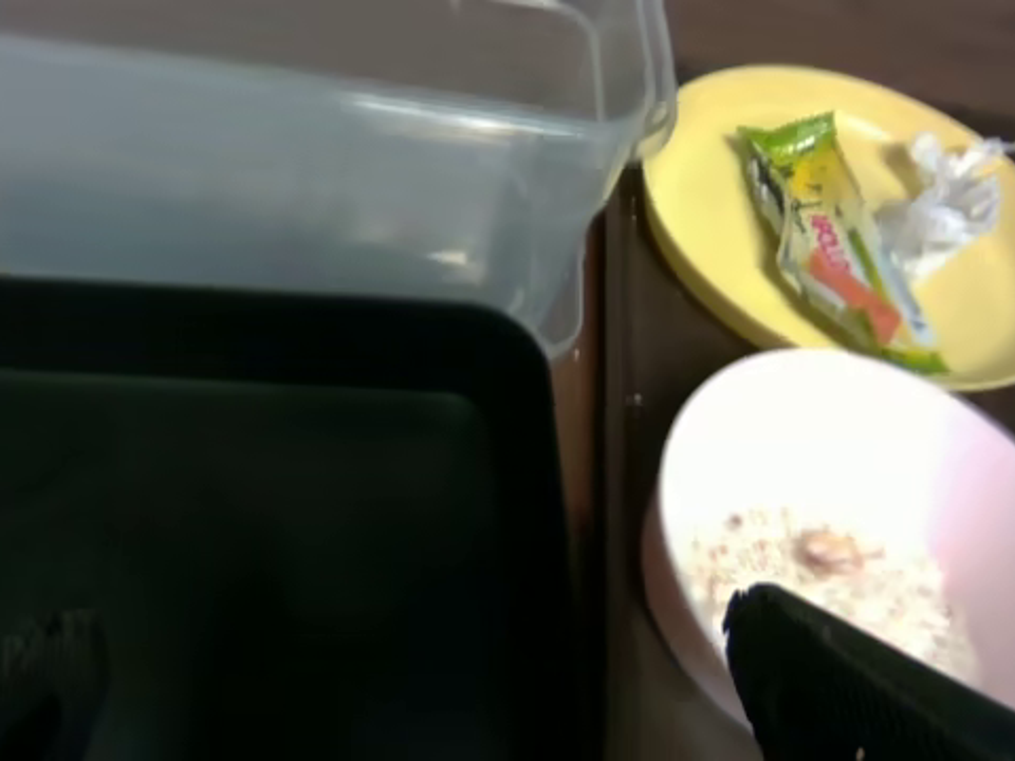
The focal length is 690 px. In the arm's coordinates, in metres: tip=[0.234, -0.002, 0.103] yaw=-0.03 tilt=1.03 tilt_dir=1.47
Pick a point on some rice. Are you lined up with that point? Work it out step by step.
Rice: at (870, 582)
Where the gripper would land if lowered straight down: (364, 718)
Gap right in the image ≈ 0.159 m
Gap up in the image ≈ 0.041 m
Image right, in the arm's axes = (cos(yaw), sin(yaw)) = (cos(-0.03), sin(-0.03)) = (1.000, -0.030)
Image up, in the arm's axes = (-sin(yaw), cos(yaw)) = (0.030, 1.000)
Move = gap right × image right + gap up × image up = 0.159 × (1.000, -0.030) + 0.041 × (0.030, 1.000) = (0.160, 0.036) m
Target = tip + move = (0.234, -0.002) + (0.160, 0.036) = (0.394, 0.034) m
Distance to move = √(0.160² + 0.036²) = 0.164 m
Lined up (within 0.02 m)? 0.164 ≥ 0.02, so no
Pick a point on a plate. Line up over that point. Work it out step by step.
Plate: at (1003, 297)
Where the gripper would land if lowered straight down: (364, 718)
Gap right in the image ≈ 0.259 m
Gap up in the image ≈ 0.161 m
Image right, in the arm's axes = (cos(yaw), sin(yaw)) = (cos(-0.03), sin(-0.03)) = (1.000, -0.030)
Image up, in the arm's axes = (-sin(yaw), cos(yaw)) = (0.030, 1.000)
Move = gap right × image right + gap up × image up = 0.259 × (1.000, -0.030) + 0.161 × (0.030, 1.000) = (0.264, 0.153) m
Target = tip + move = (0.234, -0.002) + (0.264, 0.153) = (0.498, 0.151) m
Distance to move = √(0.264² + 0.153²) = 0.305 m
Lined up before moving (within 0.02 m)? 0.305 ≥ 0.02, so no
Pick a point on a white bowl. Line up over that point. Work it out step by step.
White bowl: at (815, 432)
Where the gripper would land if lowered straight down: (364, 718)
Gap right in the image ≈ 0.145 m
Gap up in the image ≈ 0.086 m
Image right, in the arm's axes = (cos(yaw), sin(yaw)) = (cos(-0.03), sin(-0.03)) = (1.000, -0.030)
Image up, in the arm's axes = (-sin(yaw), cos(yaw)) = (0.030, 1.000)
Move = gap right × image right + gap up × image up = 0.145 × (1.000, -0.030) + 0.086 × (0.030, 1.000) = (0.148, 0.082) m
Target = tip + move = (0.234, -0.002) + (0.148, 0.082) = (0.382, 0.080) m
Distance to move = √(0.148² + 0.082²) = 0.169 m
Lined up before moving (within 0.02 m)? 0.169 ≥ 0.02, so no
